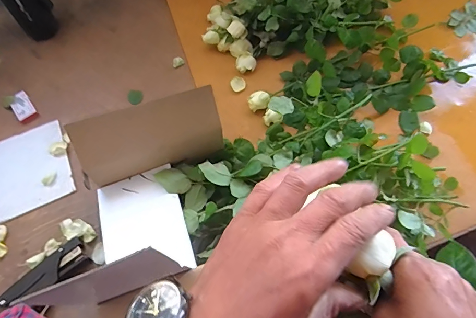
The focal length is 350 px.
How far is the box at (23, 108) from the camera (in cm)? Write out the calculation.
Edge pixels: (15, 94), (30, 118)
Actual size ≈ 6.2 cm
Size in the image = sqrt((30 - 15)^2 + (118 - 94)^2) = 28 px
Depth = focal length * actual size / size in the image = 350 * 6.2 / 28 = 77.5 cm
